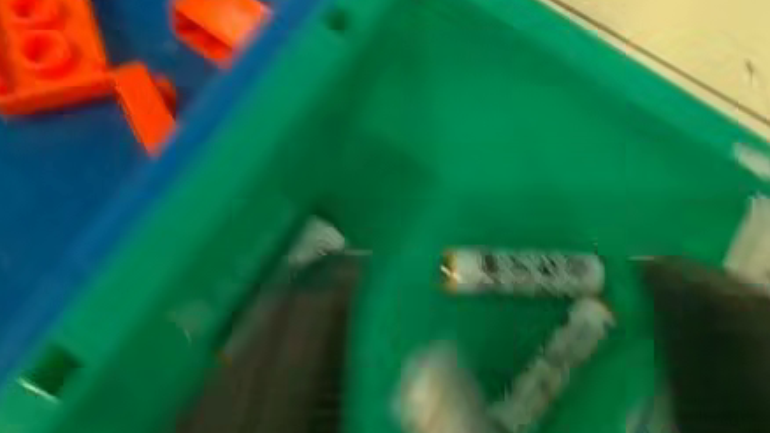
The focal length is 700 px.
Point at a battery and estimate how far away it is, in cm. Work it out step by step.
Position in the image: (473, 270)
Edges: (441, 269), (603, 274)
Apparent size = √((603 − 441)² + (274 − 269)²) = 162 px
Physical size ≈ 4.8 cm
Depth = focal length × physical size / apparent size = 700 × 4.8 / 162 = 20.7 cm
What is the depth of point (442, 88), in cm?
18.1
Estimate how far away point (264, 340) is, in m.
0.075
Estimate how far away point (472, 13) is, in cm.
15.9
